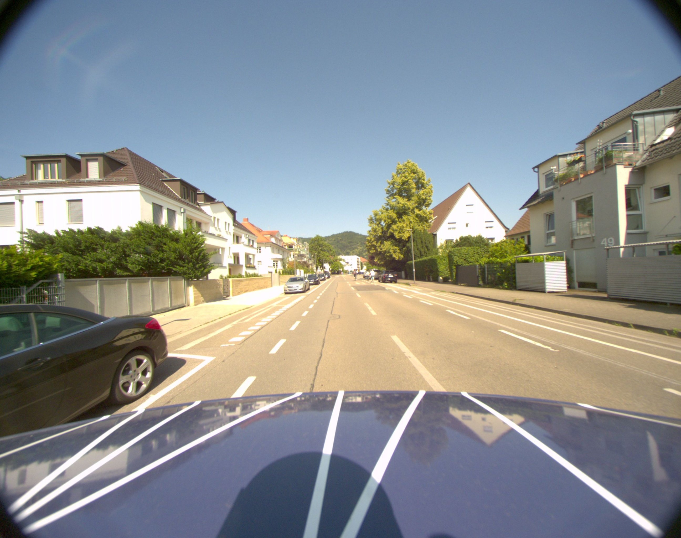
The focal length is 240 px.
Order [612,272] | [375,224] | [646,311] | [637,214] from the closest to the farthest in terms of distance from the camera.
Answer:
[646,311]
[612,272]
[637,214]
[375,224]

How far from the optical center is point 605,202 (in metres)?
12.2

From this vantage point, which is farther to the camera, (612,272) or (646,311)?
(612,272)

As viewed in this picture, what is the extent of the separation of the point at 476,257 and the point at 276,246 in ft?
144

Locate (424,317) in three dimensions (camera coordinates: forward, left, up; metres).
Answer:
(8.40, -2.91, -1.63)

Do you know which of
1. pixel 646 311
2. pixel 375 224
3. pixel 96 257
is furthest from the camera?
pixel 375 224

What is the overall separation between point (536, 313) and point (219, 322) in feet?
39.7

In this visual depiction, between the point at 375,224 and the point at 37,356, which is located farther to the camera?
the point at 375,224

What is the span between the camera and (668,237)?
36.1ft

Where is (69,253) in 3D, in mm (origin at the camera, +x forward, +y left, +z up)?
(11293, 12878, 856)

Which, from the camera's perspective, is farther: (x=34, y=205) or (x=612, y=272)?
(x=34, y=205)

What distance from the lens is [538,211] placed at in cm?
1814

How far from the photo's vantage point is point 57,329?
98.8 inches

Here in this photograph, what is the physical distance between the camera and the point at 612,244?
11.9 m

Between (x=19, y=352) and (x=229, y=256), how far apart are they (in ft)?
95.6

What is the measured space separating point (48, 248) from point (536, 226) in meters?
29.7

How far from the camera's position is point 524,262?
14.3 meters

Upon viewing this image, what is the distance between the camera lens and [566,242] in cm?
1438

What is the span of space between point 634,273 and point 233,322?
14365 millimetres

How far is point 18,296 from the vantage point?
597cm

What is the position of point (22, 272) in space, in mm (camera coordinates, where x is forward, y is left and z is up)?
(6054, 8088, -8)

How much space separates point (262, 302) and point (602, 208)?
19.4 meters

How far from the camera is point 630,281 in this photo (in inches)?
334
